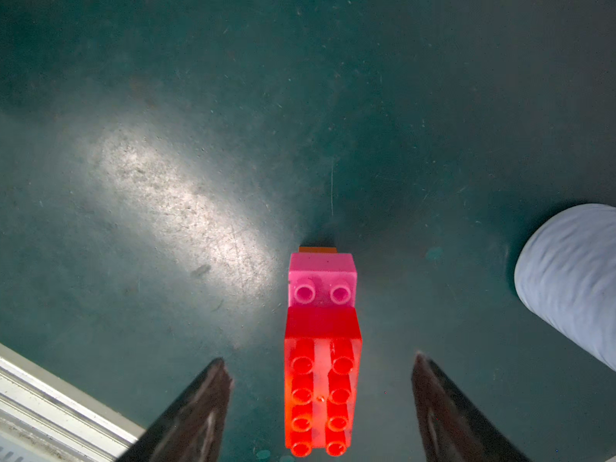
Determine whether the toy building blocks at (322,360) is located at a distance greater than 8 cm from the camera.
Yes.
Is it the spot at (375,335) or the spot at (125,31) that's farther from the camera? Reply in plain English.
Probably the spot at (375,335).
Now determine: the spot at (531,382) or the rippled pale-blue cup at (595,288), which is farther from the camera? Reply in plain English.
The spot at (531,382), by depth.
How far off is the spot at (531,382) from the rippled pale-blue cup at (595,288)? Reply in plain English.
Around 15.9 cm.
